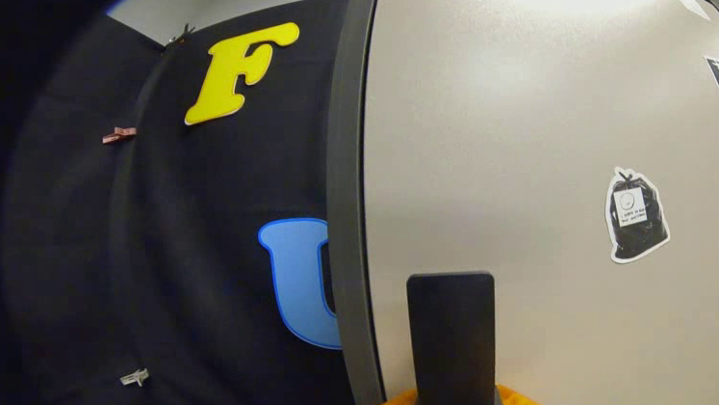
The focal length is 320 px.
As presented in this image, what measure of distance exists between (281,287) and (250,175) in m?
0.278

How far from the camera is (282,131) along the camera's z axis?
0.671 meters

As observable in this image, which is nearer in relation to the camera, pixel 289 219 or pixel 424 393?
pixel 424 393

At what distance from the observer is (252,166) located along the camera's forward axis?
0.670 m

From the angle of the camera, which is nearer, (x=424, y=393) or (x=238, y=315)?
(x=424, y=393)

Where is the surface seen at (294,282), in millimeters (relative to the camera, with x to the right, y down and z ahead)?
(-140, 176, 620)

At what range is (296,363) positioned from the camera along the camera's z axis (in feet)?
1.961

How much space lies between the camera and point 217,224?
2.184 ft

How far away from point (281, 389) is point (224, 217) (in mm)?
450

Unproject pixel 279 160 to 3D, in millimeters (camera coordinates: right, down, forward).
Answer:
(-175, -105, 662)

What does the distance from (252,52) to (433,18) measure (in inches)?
29.22

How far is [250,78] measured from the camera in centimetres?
70.4

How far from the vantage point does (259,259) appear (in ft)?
2.098

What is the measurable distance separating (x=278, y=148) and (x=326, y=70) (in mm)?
228

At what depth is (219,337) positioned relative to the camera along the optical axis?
0.628 m

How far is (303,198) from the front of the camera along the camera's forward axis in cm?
64.3
